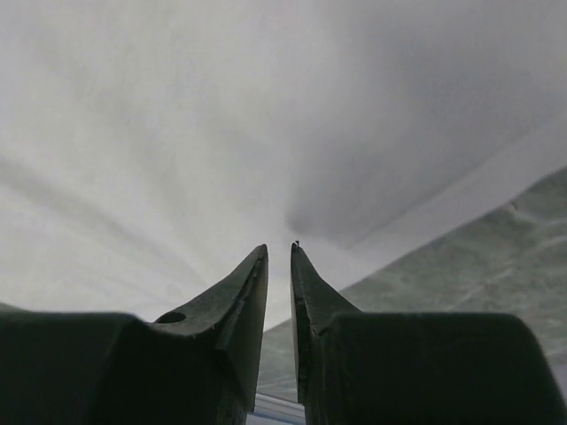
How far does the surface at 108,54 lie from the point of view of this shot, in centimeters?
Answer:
approx. 11.1 cm
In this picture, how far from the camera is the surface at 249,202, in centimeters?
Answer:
approx. 15.9 cm
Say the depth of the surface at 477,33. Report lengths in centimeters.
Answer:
approx. 10.2 cm
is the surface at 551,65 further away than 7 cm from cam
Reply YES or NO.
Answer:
YES
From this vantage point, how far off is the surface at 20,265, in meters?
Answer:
approx. 0.208 m
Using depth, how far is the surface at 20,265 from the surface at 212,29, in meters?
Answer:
approx. 0.195 m
